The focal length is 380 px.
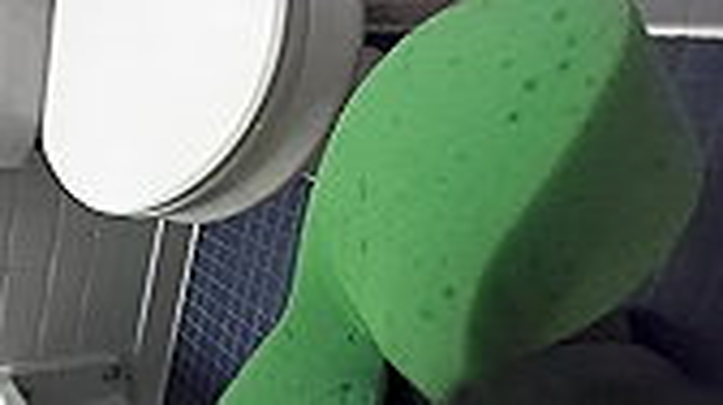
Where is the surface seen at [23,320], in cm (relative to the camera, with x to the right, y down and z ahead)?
(-73.0, 25.6, 82.9)

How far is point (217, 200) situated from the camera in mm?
344

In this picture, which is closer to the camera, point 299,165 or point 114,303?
point 299,165

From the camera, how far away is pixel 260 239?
94.2cm

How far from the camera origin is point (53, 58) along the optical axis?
1.622 ft

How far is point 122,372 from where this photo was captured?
1.037 meters

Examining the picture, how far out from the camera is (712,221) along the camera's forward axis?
46.1cm

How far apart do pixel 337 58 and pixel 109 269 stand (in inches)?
36.16

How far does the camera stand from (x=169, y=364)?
115.2cm

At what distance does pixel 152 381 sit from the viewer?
112.6cm

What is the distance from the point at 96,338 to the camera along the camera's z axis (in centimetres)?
96.4

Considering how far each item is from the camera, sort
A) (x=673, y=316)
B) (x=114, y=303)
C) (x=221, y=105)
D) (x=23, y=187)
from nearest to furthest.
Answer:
(x=221, y=105)
(x=673, y=316)
(x=23, y=187)
(x=114, y=303)

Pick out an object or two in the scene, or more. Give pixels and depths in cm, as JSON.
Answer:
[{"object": "blue floor", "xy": [247, 290], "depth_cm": 96.5}]

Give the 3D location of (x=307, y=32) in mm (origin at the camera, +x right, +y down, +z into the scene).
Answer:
(-32, -127, 275)

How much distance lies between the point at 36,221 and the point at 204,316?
0.465 m

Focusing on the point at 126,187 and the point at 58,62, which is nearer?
the point at 126,187

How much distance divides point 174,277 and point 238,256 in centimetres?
23.9

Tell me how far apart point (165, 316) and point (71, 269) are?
30.4 centimetres
